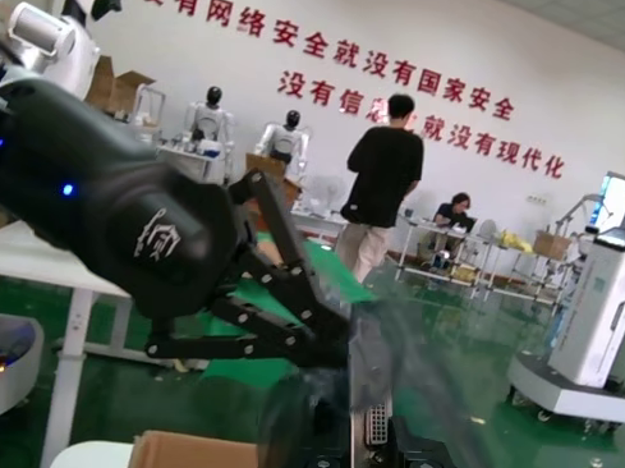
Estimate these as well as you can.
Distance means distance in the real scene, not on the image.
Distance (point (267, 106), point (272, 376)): 5365 millimetres.
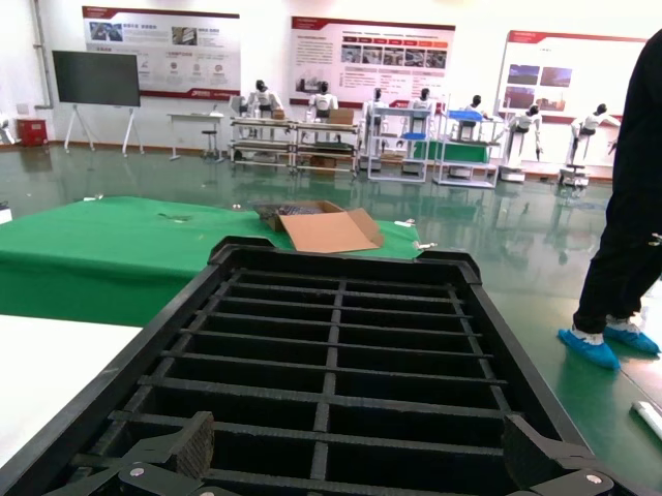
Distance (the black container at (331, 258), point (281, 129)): 6168 millimetres.
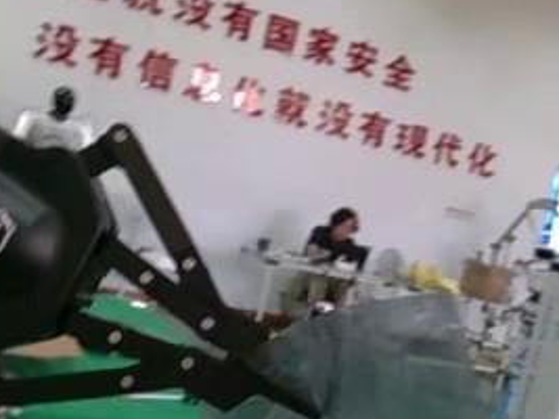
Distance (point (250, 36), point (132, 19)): 933 millimetres.
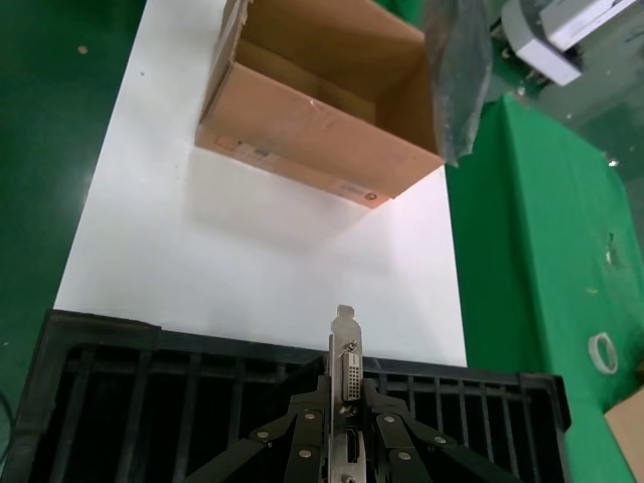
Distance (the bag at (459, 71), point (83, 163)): 1177 millimetres.
